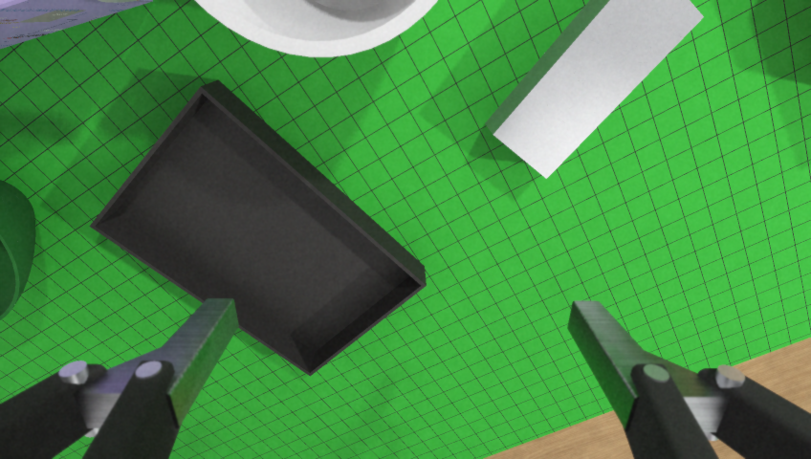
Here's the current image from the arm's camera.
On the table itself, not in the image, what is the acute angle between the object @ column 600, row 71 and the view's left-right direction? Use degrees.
52 deg

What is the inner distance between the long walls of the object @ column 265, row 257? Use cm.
9.0 centimeters

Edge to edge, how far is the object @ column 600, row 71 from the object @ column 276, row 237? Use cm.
7.6 centimeters

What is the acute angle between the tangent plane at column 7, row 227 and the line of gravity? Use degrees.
20 deg

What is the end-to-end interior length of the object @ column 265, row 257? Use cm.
13.6 centimeters

